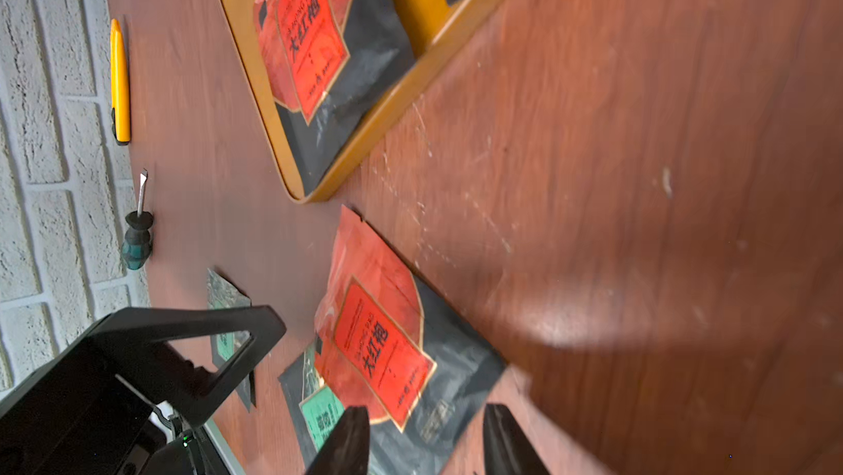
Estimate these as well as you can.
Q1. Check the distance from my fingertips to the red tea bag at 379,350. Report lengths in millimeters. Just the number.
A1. 54

